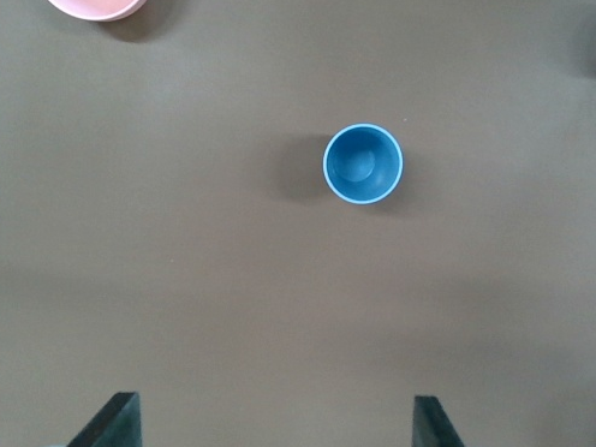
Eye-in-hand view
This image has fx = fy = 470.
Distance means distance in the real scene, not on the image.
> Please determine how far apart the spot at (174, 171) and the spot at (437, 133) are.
about 32.3 centimetres
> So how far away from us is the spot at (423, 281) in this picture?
about 58.9 centimetres
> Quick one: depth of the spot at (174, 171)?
about 57.8 centimetres
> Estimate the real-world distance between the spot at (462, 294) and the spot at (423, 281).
about 5.4 centimetres
